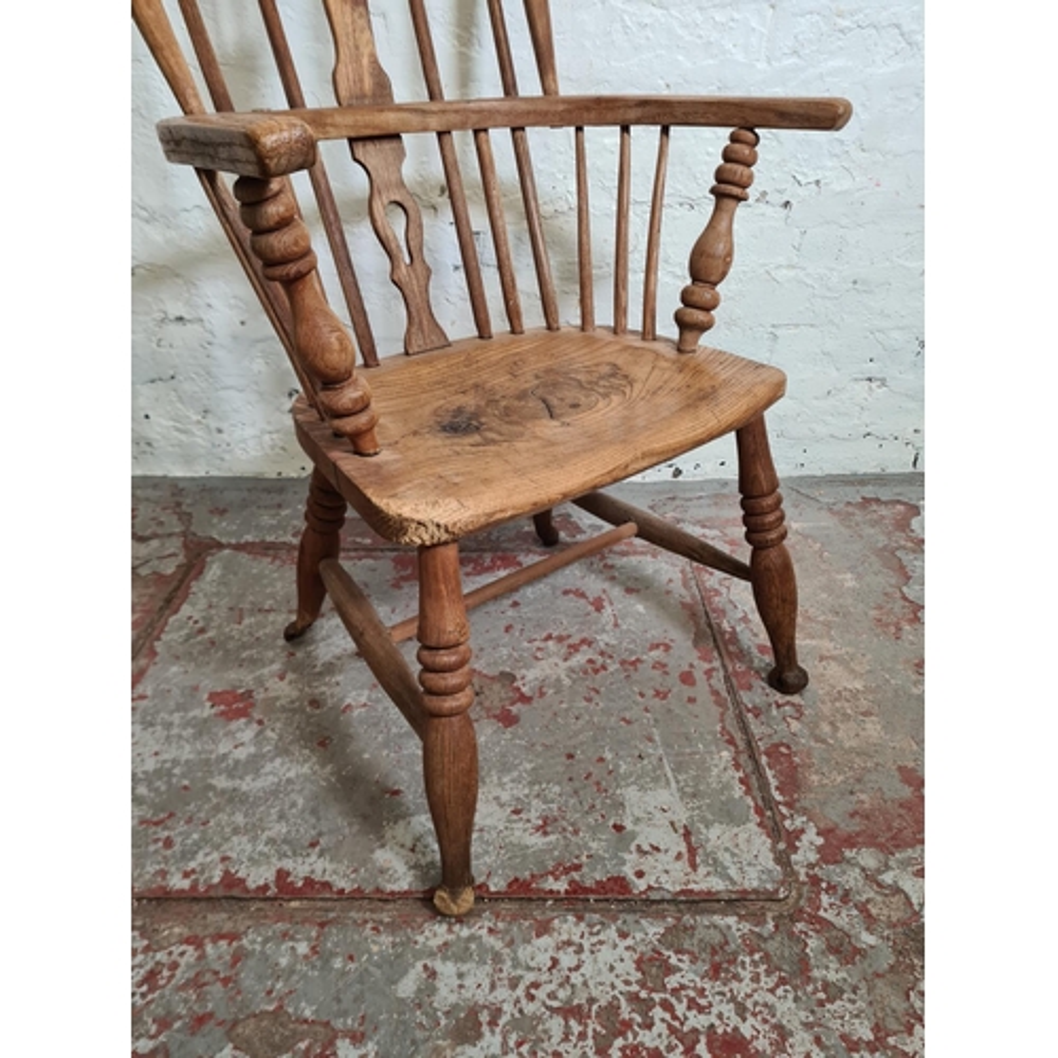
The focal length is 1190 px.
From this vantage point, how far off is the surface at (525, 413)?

1.28m

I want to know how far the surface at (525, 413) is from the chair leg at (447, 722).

0.34m

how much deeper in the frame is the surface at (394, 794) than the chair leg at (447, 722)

0.21m

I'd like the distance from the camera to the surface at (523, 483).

1.14m

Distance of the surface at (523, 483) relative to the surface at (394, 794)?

0.45m

